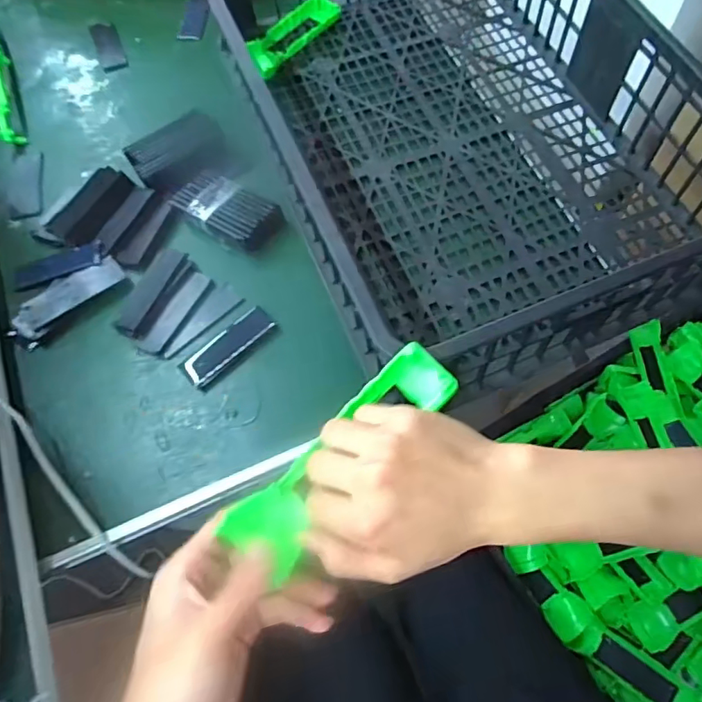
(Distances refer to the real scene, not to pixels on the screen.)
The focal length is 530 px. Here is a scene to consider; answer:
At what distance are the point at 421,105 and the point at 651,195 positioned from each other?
298 mm

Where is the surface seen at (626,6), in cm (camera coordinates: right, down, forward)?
(28.9, -36.3, 50.8)

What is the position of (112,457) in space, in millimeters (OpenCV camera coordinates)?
(-200, 91, 494)

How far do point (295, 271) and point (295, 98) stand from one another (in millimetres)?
257

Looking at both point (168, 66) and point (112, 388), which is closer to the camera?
point (112, 388)

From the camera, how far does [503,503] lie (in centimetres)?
28.4

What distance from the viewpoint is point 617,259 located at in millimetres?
522

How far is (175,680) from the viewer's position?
28.0cm

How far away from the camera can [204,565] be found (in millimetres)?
320

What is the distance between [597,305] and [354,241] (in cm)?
26.2

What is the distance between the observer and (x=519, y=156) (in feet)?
1.96

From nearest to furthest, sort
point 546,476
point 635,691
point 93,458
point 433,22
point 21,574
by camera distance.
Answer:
point 546,476 < point 21,574 < point 93,458 < point 635,691 < point 433,22

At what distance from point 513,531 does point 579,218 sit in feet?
1.32

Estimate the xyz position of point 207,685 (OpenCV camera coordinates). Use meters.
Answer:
(-0.068, 0.166, 0.281)

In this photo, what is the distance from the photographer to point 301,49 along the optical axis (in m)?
0.69

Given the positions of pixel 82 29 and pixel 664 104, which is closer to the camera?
pixel 664 104

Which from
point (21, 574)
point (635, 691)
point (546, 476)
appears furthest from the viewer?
point (635, 691)

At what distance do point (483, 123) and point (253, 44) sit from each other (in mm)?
307

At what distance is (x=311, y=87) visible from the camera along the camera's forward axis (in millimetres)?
670

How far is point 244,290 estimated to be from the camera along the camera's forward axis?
21.93 inches

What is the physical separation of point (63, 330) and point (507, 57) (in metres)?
0.62

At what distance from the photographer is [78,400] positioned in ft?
1.70

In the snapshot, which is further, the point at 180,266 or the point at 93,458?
the point at 180,266
